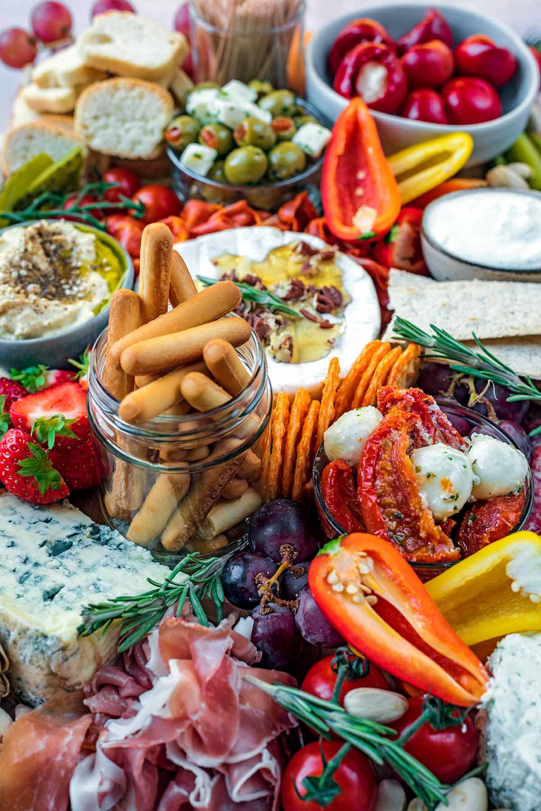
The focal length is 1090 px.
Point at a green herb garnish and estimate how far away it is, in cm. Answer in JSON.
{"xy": [158, 601], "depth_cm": 48.1}
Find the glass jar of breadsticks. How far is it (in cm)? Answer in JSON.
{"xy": [177, 413], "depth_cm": 46.9}
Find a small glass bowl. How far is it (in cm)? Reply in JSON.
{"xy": [453, 416], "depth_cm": 54.6}
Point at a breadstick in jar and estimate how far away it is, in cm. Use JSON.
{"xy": [181, 345], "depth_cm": 45.7}
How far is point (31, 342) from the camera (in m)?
0.601
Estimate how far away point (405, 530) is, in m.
0.477
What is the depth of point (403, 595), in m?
0.446
